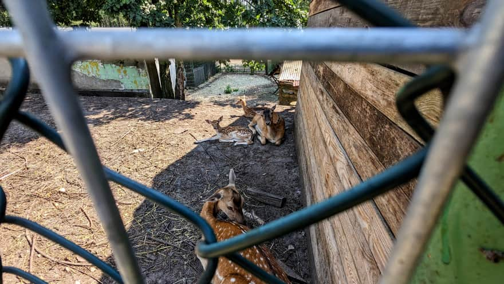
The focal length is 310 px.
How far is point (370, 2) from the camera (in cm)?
79.3
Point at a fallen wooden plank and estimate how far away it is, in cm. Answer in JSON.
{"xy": [266, 197], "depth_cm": 293.3}
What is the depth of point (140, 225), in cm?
267.3
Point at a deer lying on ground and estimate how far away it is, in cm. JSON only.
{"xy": [229, 133], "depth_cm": 418.3}
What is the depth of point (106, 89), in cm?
594.8
